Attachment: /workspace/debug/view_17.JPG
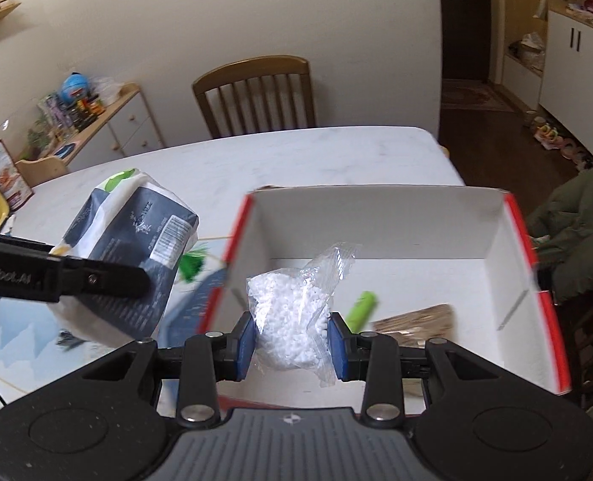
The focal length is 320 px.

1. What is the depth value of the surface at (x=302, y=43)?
It's about 104.0 cm away.
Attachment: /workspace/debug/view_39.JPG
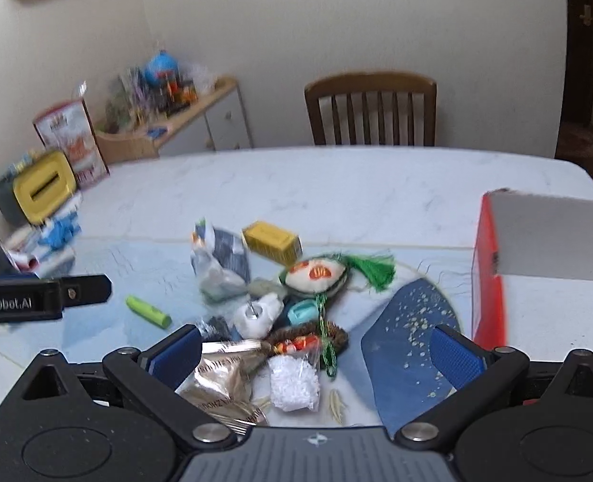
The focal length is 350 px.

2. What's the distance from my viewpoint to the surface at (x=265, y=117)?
Depth: 137.7 cm.
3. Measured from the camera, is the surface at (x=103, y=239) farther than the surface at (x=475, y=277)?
Yes
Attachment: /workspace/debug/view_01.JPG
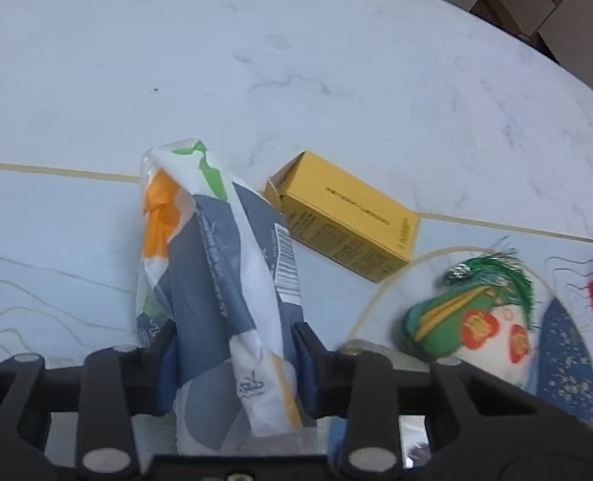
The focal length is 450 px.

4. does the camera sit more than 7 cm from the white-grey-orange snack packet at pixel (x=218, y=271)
Yes
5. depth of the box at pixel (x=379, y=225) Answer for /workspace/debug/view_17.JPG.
Close to 33.4 cm.
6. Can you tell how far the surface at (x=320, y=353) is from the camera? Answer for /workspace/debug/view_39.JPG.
About 31.5 cm.
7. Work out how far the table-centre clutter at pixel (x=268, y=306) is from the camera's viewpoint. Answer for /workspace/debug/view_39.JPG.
Its depth is about 36.6 cm.
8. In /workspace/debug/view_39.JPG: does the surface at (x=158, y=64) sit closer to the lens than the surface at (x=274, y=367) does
No
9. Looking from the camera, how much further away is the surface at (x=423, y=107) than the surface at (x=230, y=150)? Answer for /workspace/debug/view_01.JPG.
8.8 cm, approximately.
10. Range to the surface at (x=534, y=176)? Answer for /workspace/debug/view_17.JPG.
147.2 cm or so.
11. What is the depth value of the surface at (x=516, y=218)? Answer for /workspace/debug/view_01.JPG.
Roughly 31.8 cm.
